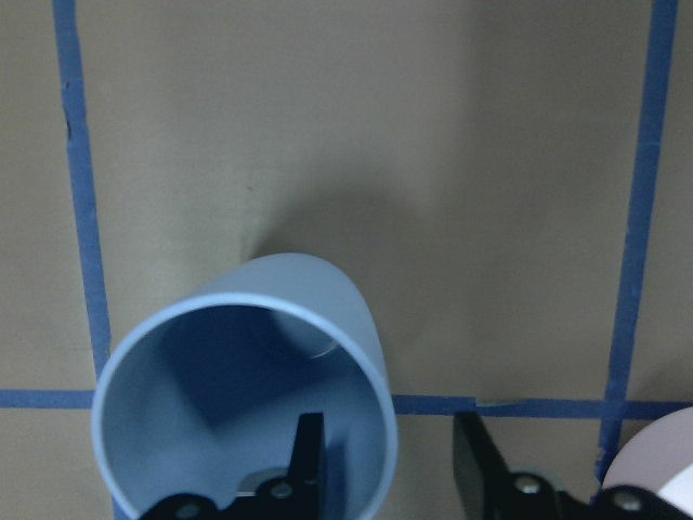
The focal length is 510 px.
- How far away from the viewer does the point at column 16, row 401 sit? Answer in mm. Roughly is fine.
- About 268 millimetres.
- Work out which of the point at column 512, row 443 and the point at column 442, row 47 is closer to the camera.
- The point at column 442, row 47.
- Camera-to-point at column 27, row 285 range? Answer in mm. Roughly is fine.
- About 251 millimetres.
- Distance of the point at column 487, row 26 from the lens? Answer in mm. Roughly is fine.
- About 211 millimetres.
- Where along the depth axis is the point at column 17, row 301, counting from the camera? Answer in mm. Roughly is fine.
- About 253 millimetres.
